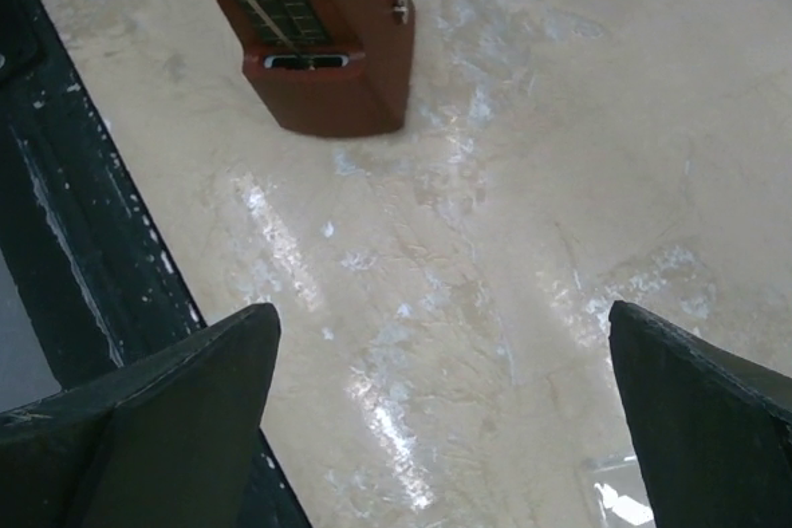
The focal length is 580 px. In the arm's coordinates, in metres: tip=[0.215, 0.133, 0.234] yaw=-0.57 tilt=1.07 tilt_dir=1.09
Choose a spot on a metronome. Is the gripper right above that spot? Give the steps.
Metronome: pixel (322, 36)
Going straight down, the gripper lands at: (498, 375)
Error right in the image ≈ -0.088 m
Error up in the image ≈ 0.184 m
Image right, in the arm's axes = (cos(yaw), sin(yaw)) = (cos(-0.57), sin(-0.57)) = (0.842, -0.540)
Image up, in the arm's axes = (-sin(yaw), cos(yaw)) = (0.540, 0.842)
Move = error right * image right + error up * image up = -0.088 * (0.842, -0.540) + 0.184 * (0.540, 0.842) = (0.025, 0.202) m
Target = tip + move = (0.215, 0.133) + (0.025, 0.202) = (0.240, 0.335) m
Length of the move = sqrt(0.025^2 + 0.202^2) = 0.204 m
Lined up (within 0.02 m)? 0.204 >= 0.02, so no
